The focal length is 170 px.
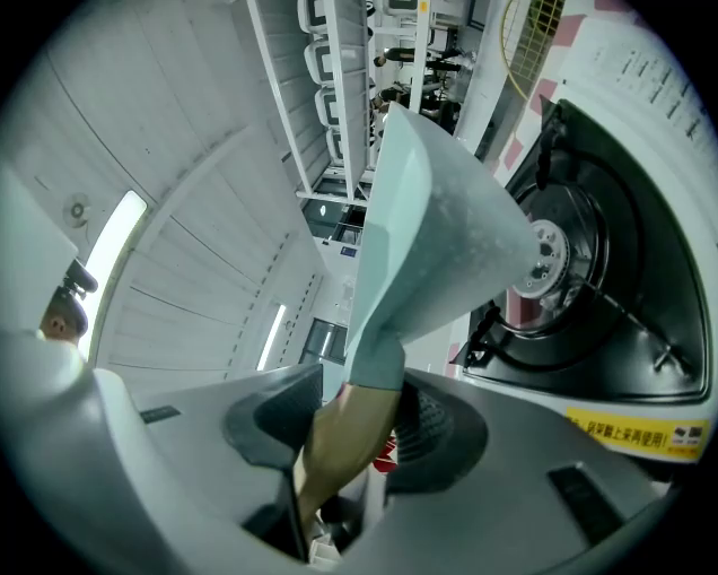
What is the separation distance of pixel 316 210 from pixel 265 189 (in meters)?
3.923

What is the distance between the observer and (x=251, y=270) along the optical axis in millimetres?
2327

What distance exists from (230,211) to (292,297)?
2.393 metres

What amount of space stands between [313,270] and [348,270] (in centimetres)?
97.8

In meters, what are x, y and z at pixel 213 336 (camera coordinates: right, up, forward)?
(-1.934, -0.655, 1.843)

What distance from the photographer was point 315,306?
4.734 m

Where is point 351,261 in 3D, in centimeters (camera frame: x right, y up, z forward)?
(-21.1, 74.7, 487.4)

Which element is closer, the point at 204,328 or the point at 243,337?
the point at 204,328

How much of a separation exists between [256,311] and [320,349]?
2473mm

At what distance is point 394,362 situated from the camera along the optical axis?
77mm

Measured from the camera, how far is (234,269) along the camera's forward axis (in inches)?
78.78

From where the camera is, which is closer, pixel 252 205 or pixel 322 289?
pixel 252 205

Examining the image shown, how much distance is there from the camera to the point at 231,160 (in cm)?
139.6

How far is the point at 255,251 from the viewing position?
7.604 ft

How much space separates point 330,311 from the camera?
464.7cm

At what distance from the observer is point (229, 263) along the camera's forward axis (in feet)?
6.224

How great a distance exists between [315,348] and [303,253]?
8.588 ft

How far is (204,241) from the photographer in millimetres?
1454

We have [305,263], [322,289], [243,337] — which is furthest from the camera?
[322,289]

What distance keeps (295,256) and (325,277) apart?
61.62 inches

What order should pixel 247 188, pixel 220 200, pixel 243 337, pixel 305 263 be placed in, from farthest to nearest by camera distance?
pixel 305 263
pixel 243 337
pixel 247 188
pixel 220 200

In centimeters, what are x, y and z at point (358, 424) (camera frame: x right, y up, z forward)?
(0.0, -6.1, 6.5)

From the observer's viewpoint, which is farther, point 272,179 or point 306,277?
point 306,277
